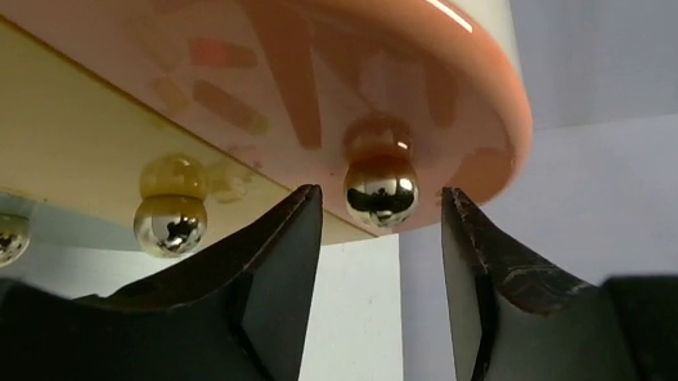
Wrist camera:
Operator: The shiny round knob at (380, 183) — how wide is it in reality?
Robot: 2.1 cm.
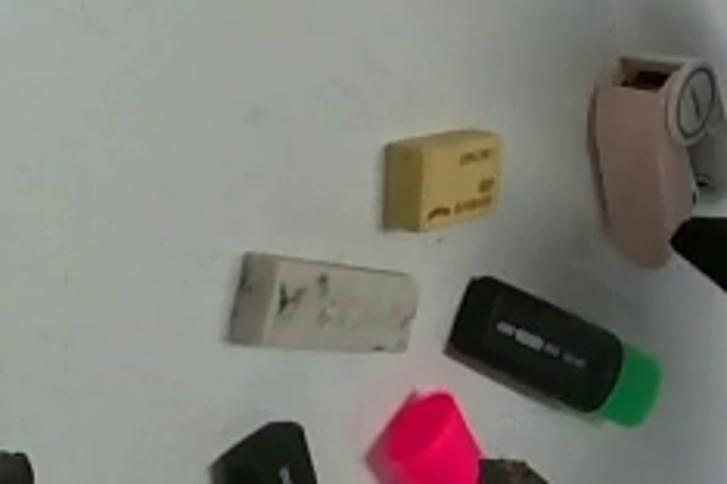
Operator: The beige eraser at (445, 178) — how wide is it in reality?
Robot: 2.3 cm.
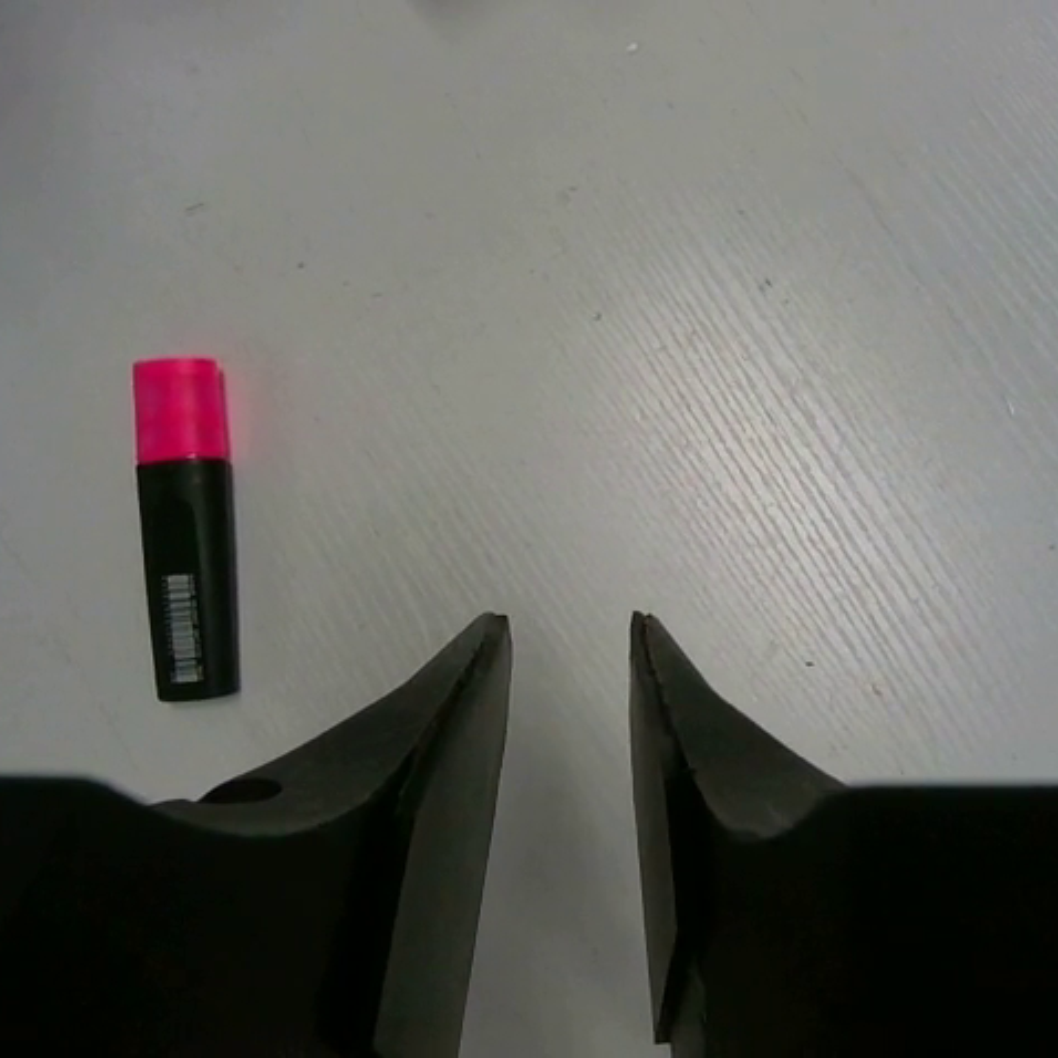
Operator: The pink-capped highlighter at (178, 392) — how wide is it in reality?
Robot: 2.6 cm.
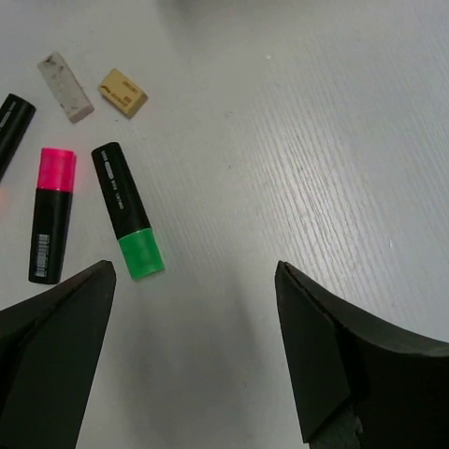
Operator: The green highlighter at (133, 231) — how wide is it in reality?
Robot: 2.6 cm.
